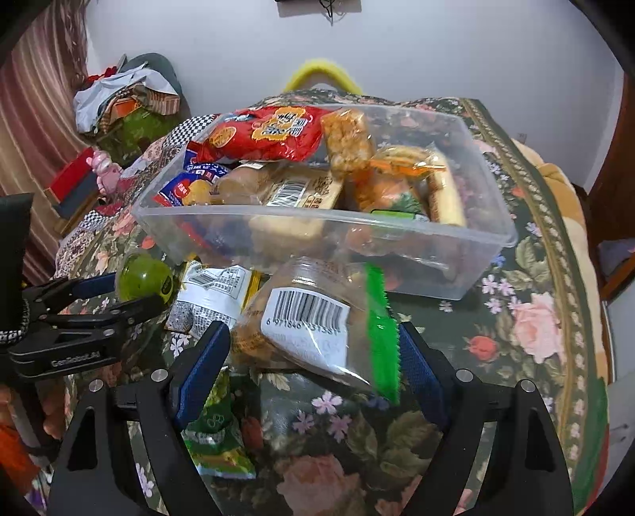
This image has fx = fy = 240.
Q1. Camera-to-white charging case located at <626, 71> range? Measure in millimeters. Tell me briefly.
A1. There isn't a white charging case in this view.

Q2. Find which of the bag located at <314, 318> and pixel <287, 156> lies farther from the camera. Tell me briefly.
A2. Pixel <287, 156> is farther.

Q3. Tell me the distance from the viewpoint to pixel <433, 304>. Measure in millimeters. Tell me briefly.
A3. About 150mm from the camera.

